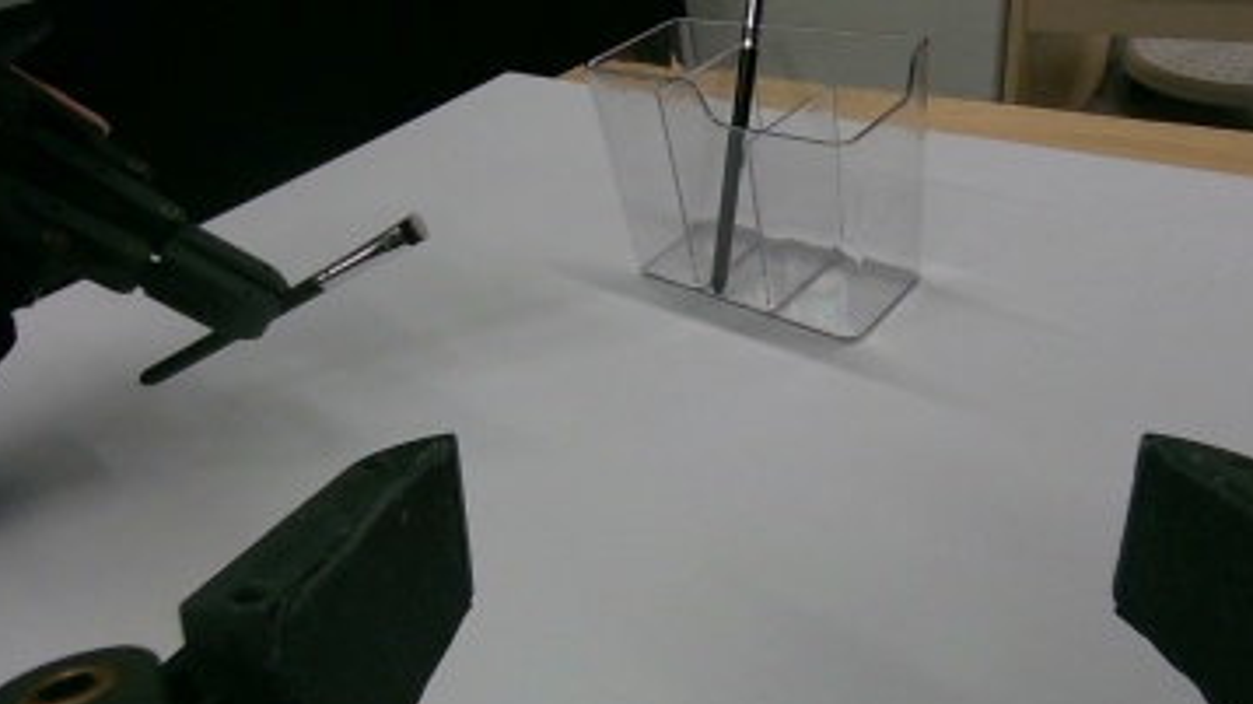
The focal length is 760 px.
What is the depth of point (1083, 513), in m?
0.24
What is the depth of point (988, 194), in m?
0.39
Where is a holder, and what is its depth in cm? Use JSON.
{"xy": [824, 253], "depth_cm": 29.0}
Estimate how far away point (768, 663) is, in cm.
21.5
